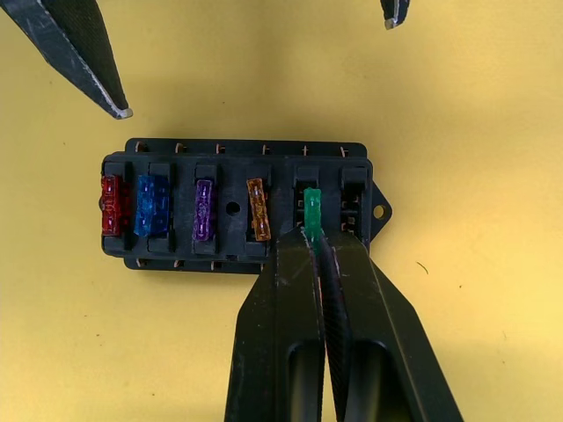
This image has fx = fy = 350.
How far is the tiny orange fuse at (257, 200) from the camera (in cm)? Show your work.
Real span ~ 2.2 cm
Edges: (254, 178), (263, 240)
Span in pixels = sqrt((263 - 254)**2 + (240 - 178)**2) = 63 px
Depth = focal length * real span / span in pixels = 350 * 2.2 / 63 = 12.2 cm
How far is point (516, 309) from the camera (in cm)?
13.3
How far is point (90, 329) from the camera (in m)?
0.142
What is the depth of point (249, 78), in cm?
14.2
